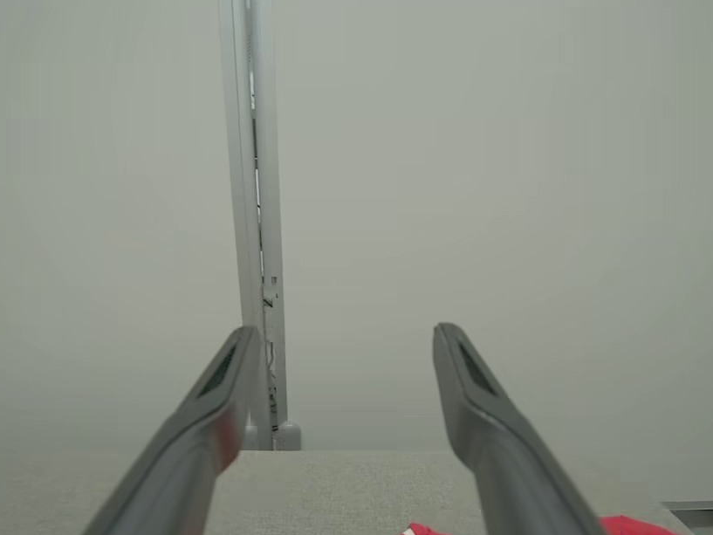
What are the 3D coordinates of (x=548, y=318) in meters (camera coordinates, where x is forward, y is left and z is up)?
(0.723, -0.319, -0.087)

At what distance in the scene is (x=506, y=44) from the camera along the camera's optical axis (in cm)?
65.1

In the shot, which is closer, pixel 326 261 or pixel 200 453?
pixel 200 453

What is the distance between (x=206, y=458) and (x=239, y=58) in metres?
0.67

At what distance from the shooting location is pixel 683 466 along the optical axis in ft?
2.55

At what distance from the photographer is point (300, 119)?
66.1cm

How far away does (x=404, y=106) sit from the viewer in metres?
0.66

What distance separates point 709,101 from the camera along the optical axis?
2.203 feet

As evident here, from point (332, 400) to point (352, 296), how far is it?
191mm

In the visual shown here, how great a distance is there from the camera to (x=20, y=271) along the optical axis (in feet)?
2.18

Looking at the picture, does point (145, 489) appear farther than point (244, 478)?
No

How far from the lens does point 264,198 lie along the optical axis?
680 mm

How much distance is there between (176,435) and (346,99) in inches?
25.44

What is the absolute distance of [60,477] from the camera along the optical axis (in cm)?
38.5

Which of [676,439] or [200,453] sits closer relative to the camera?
[200,453]

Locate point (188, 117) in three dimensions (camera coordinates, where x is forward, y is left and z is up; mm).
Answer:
(645, 250, 221)

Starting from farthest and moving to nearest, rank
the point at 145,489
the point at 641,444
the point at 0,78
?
the point at 641,444
the point at 0,78
the point at 145,489

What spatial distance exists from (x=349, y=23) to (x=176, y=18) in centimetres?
24.5

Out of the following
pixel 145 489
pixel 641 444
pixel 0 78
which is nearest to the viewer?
pixel 145 489

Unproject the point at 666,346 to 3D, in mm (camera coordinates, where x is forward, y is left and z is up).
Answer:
(736, -528, -135)

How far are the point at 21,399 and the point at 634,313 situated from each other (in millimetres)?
1054

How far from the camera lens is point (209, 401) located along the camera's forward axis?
3.26 inches

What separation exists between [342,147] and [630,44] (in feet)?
1.46
